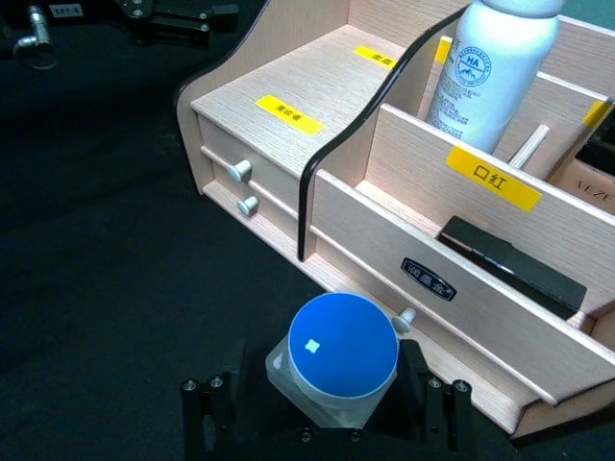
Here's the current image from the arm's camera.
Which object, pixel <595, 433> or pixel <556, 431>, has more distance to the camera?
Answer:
pixel <595, 433>
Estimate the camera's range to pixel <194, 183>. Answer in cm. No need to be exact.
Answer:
30 centimeters
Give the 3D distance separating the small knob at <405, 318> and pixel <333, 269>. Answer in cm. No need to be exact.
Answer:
6 centimeters
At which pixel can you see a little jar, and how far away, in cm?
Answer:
<340, 352>, 18 centimeters
